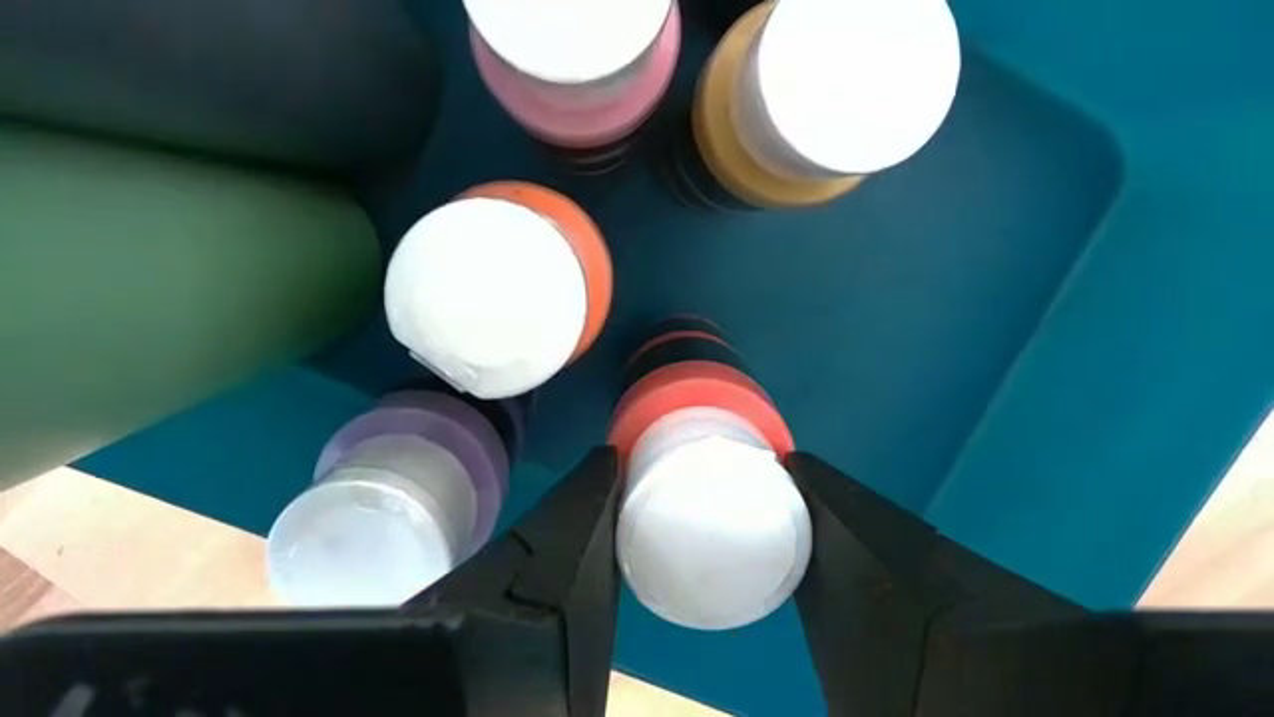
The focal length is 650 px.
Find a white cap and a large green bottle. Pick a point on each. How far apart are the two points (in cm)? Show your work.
White cap: pixel (498, 295), depth: about 8.4 cm
Large green bottle: pixel (162, 269), depth: about 8.0 cm
Gap in the image plane: about 4.2 cm
Depth gap = 8.4 - 8.0 = 0.4 cm
Distance = sqrt(gap in the image plane^2 + depth gap^2) = sqrt(4.2^2 + 0.4^2) = 4.2 cm
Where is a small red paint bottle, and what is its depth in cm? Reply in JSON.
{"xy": [709, 512], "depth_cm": 8.8}
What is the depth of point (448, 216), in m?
0.08
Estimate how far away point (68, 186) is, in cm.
6.9
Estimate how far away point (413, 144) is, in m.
0.17
